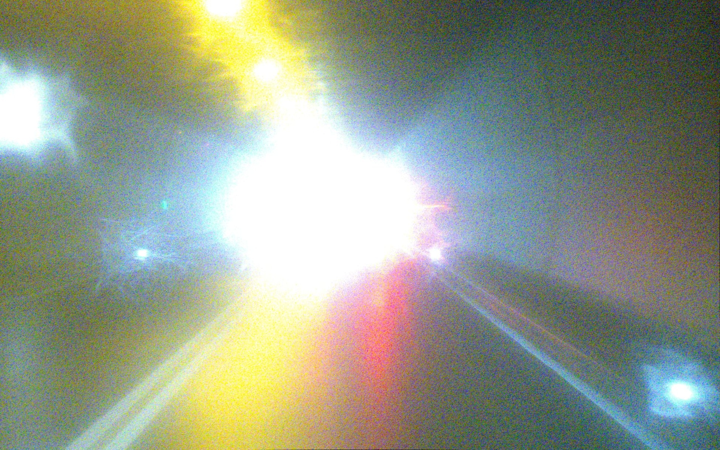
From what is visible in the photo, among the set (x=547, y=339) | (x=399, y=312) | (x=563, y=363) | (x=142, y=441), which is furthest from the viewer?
(x=399, y=312)

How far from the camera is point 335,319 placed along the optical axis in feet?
87.6

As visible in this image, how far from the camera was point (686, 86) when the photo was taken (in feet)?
45.3

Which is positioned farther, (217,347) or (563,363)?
(217,347)

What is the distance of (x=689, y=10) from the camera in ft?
44.4

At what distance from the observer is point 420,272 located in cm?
2692

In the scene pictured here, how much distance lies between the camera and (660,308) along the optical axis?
1422 cm

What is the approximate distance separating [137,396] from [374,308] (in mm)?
16988

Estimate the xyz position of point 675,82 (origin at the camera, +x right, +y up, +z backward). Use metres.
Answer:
(3.52, 1.52, -14.25)

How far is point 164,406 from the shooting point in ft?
31.4

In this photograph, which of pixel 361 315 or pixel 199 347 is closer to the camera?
pixel 199 347

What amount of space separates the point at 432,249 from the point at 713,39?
1468 cm

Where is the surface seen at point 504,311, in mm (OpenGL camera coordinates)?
(1947, -1206, -17050)

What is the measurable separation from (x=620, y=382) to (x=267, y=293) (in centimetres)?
1073

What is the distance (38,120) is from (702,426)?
19.1 metres

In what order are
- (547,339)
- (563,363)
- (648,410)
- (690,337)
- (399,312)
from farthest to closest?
(399,312)
(547,339)
(690,337)
(563,363)
(648,410)

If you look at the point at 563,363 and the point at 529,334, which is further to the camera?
the point at 529,334

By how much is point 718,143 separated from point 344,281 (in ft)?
48.2

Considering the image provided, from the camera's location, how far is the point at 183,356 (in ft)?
40.4

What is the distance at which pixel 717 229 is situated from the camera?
12672mm

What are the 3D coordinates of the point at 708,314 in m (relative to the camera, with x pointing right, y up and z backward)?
(3.47, -0.92, -12.69)

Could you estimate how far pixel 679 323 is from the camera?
13645 mm

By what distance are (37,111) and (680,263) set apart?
49.4ft
